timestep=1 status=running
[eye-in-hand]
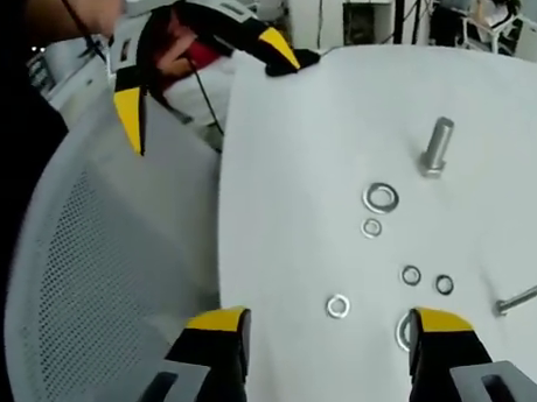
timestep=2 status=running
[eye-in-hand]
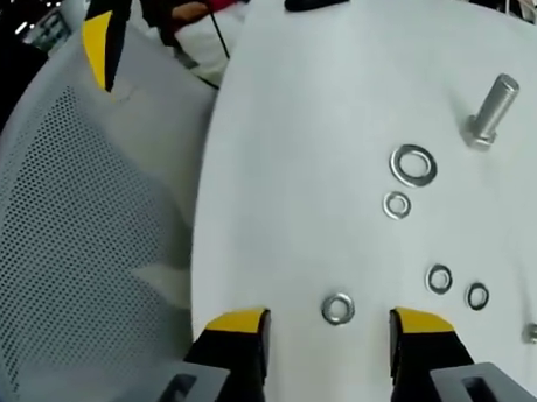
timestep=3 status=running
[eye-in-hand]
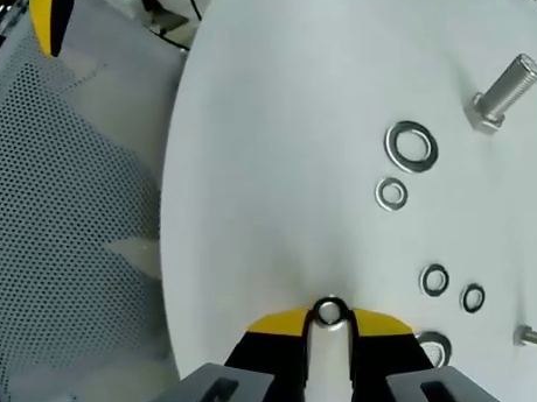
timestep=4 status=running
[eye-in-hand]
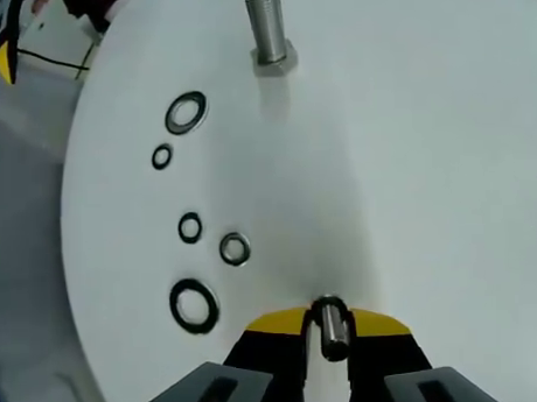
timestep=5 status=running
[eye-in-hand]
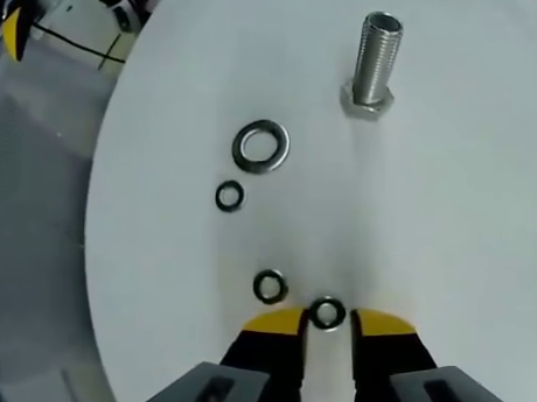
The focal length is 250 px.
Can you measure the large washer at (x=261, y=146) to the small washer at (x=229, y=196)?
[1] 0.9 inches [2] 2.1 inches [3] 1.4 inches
[3] 1.4 inches
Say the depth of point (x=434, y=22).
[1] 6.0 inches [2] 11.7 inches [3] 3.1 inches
[1] 6.0 inches
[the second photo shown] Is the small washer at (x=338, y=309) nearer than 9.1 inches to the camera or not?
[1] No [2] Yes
[2] Yes
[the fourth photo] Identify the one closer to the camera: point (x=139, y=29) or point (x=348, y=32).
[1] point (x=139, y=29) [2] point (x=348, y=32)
[2] point (x=348, y=32)
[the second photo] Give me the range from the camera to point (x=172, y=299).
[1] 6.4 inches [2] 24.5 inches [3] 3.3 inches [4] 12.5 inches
[1] 6.4 inches
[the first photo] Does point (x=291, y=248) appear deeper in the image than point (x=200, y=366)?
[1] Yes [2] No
[1] Yes
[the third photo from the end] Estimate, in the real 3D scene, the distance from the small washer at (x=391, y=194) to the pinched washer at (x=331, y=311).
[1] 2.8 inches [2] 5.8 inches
[1] 2.8 inches
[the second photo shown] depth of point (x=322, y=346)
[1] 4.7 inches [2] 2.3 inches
[1] 4.7 inches
